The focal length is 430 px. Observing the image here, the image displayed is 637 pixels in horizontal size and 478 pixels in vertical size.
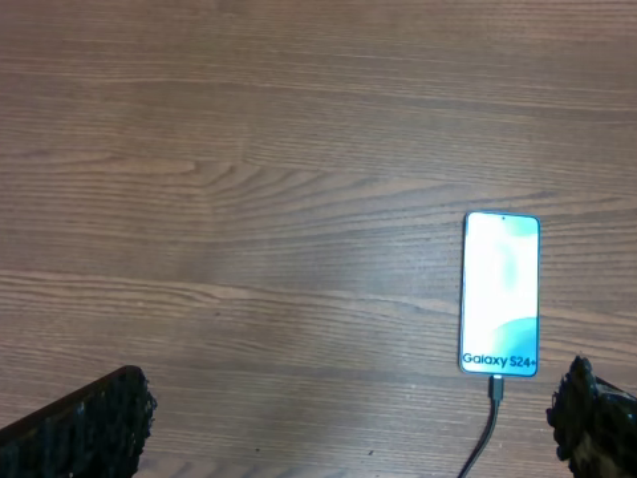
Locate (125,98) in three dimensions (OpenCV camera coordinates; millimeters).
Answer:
(-200, -146, 470)

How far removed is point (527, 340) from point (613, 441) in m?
0.361

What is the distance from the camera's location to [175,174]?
45.2 centimetres

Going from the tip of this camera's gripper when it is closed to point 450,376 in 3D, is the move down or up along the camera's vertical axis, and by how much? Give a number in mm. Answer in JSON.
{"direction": "down", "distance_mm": 98}

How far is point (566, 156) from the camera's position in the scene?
434 millimetres

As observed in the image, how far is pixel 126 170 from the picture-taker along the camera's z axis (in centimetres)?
45.6

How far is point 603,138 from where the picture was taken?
0.435 metres

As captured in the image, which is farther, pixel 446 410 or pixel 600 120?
pixel 600 120

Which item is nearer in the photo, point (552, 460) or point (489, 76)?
point (552, 460)

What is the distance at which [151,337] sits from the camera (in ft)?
1.398

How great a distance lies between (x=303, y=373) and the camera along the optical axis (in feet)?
1.353

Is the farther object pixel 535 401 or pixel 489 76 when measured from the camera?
pixel 489 76

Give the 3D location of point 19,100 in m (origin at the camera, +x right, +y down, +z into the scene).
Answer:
(-0.309, -0.144, 0.476)

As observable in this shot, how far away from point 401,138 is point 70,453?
41.7 cm

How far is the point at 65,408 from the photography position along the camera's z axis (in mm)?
77

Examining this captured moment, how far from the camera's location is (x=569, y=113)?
44.1 cm

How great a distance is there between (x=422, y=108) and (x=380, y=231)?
0.142 meters

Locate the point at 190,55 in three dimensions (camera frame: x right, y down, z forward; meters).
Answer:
(-0.136, -0.197, 0.475)

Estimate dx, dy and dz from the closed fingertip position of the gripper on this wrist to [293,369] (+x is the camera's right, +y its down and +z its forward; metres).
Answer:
(-0.031, 0.090, 0.319)

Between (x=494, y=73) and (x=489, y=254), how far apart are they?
0.660 feet

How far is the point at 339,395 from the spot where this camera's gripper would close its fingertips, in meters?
0.333

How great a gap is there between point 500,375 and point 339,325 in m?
0.162

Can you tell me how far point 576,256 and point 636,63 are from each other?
0.778 feet

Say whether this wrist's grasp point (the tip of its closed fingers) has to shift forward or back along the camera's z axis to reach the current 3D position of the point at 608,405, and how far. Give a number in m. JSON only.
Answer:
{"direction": "back", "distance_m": 0.020}

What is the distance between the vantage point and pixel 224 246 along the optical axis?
43.7cm
